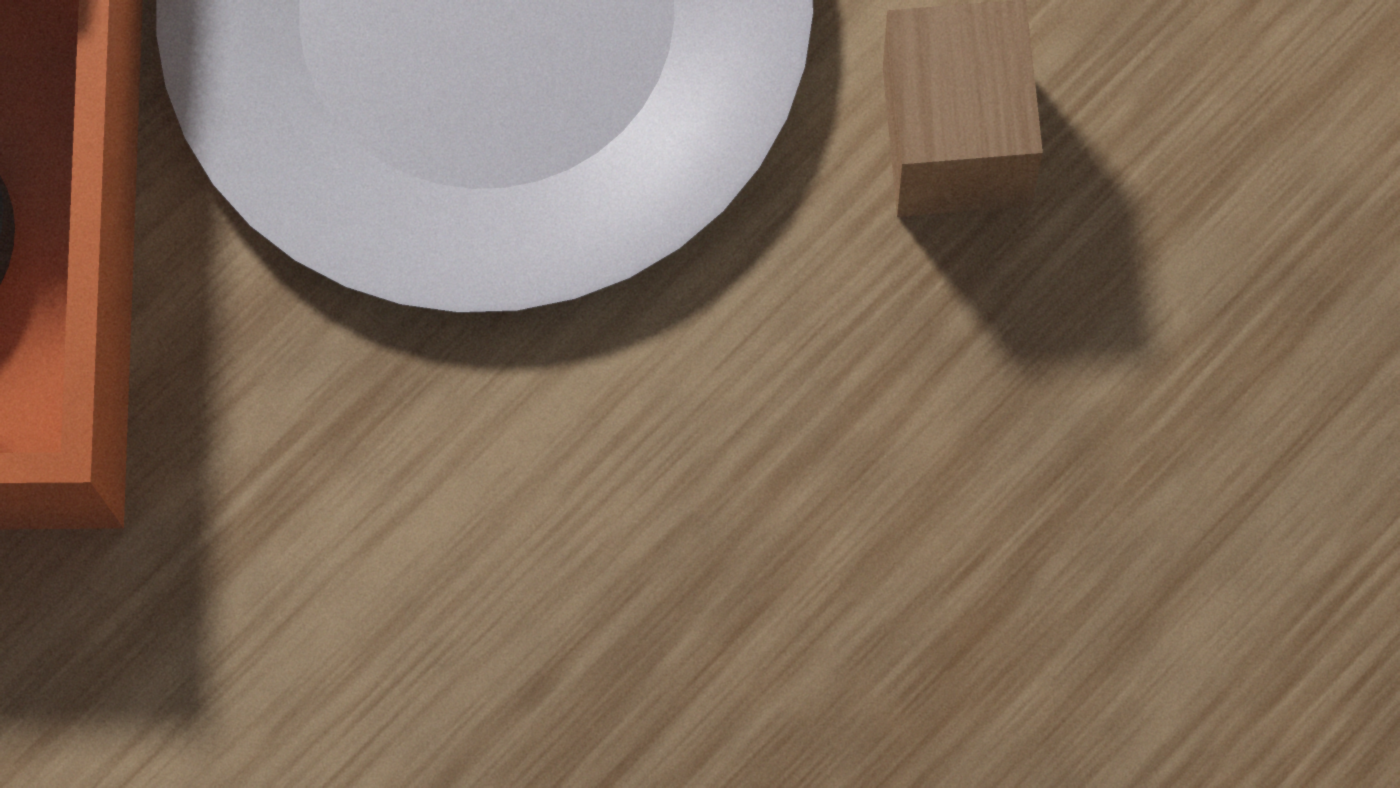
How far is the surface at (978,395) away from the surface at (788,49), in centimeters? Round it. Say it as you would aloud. Sixteen centimetres.
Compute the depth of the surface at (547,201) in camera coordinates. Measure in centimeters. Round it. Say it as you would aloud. One hundred fifty-two centimetres.
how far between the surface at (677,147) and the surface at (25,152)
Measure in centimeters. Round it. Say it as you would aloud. Twenty-six centimetres.
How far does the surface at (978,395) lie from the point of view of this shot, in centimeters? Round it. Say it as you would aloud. One hundred fifty centimetres.
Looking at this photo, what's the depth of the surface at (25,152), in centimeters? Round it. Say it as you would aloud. One hundred fifty-four centimetres.
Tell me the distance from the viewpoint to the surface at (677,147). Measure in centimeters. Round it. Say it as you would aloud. One hundred fifty-two centimetres.
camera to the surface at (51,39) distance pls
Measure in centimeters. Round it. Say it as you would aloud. One hundred fifty-five centimetres.
